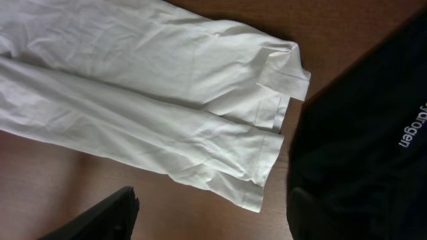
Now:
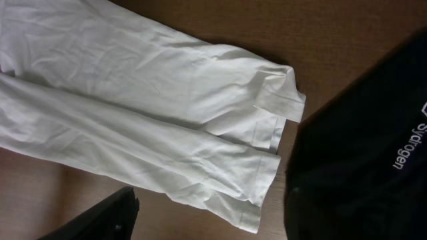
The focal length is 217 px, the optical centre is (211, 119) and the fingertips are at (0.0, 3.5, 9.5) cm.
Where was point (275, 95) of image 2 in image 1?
[279, 73]
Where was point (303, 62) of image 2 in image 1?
[309, 38]
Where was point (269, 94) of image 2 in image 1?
[273, 71]
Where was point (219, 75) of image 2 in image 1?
[222, 53]
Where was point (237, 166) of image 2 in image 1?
[240, 146]
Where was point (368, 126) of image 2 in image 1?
[374, 104]
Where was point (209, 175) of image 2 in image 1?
[212, 155]
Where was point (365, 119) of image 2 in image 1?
[371, 96]
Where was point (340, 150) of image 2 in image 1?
[344, 129]
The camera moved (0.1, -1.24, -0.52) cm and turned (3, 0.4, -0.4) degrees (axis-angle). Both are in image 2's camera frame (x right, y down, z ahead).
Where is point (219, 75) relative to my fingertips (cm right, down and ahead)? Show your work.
Same point in image 1: (222, 53)
Lens distortion: small
With the camera's turn undone = (222, 53) rotated by (-3, -0.4, 0.4) degrees = (221, 65)
Parallax in y = 65 − 75 = -10 px
Pixels from centre = 65 − 119 = -54 px
Depth = (focal length × move down − pixels from centre × move ahead) ÷ parallax = (217 × (-1.24) − (-54) × (-0.52)) ÷ (-10) = (-269.08 − 28.08) ÷ (-10) = -297.16 ÷ (-10) = 29.7 cm
Right of the camera = (x − centre x) × depth ÷ focal length = (219 − 211) × 29.7 ÷ 217 = 1.1 cm
Down from the camera = (y − centre y) × depth ÷ focal length = (75 − 119) × 29.7 ÷ 217 = -6.0 cm
Offset = (right, down, depth) − fingertips = (1.1, -6.0, 29.7) − (0.0, 3.5, 9.5) = (1.1, -9.5, 20.2) cm
If I closed now, would that point be between the fingertips? no
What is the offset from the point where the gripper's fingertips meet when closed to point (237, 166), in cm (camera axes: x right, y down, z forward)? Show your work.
Same point in image 1: (240, 146)
Lens distortion: small
With the camera's turn undone = (240, 146) rotated by (-3, -0.4, 0.4) degrees = (238, 158)
Parallax in y = 158 − 166 = -8 px, too small to triangulate
Depth ≈ 29.4 cm
Right of the camera = (x − centre x) × depth ÷ focal length = (237 − 211) × 29.4 ÷ 217 = 3.5 cm
Down from the camera = (y − centre y) × depth ÷ focal length = (166 − 119) × 29.4 ÷ 217 = 6.4 cm
Offset = (right, down, depth) − fingertips = (3.5, 6.4, 29.4) − (0.0, 3.5, 9.5) = (3.5, 2.9, 19.9) cm
If I closed now, would that point be between the fingertips? no
